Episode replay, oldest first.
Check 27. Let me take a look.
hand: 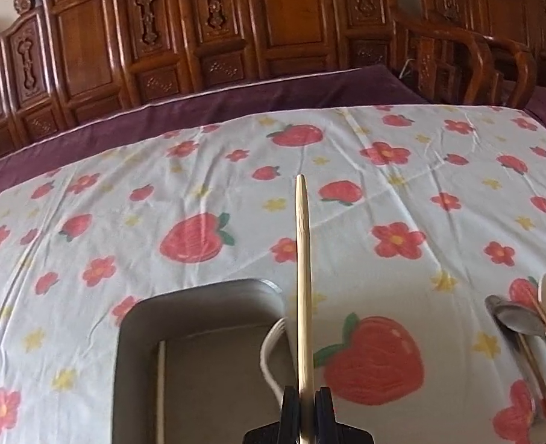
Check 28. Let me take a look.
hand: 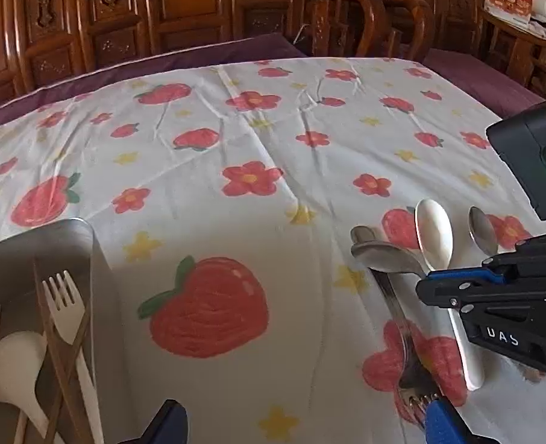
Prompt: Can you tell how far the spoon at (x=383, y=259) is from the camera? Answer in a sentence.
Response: I'd say 251 mm.

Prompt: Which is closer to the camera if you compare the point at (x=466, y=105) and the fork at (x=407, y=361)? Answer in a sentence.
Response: The fork at (x=407, y=361) is closer to the camera.

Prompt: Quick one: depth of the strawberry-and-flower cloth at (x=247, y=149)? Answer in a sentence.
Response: The camera is 373 mm from the strawberry-and-flower cloth at (x=247, y=149).

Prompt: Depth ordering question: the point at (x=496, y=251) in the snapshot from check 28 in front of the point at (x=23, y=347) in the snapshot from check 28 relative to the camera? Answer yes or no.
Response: No

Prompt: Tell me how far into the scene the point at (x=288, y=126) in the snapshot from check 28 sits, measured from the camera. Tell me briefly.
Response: Approximately 412 mm.

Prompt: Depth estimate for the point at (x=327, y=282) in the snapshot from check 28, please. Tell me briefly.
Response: 246 mm.

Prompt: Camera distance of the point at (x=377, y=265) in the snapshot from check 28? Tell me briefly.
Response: Roughly 252 mm from the viewpoint.

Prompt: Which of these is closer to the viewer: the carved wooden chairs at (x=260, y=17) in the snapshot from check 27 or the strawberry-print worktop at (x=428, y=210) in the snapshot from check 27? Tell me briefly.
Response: Looks like the strawberry-print worktop.

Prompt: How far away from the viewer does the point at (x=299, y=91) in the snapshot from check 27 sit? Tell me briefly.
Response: About 1030 mm.

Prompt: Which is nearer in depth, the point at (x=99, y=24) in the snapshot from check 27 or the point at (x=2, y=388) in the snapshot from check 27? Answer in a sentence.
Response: The point at (x=2, y=388) in the snapshot from check 27 is in front.

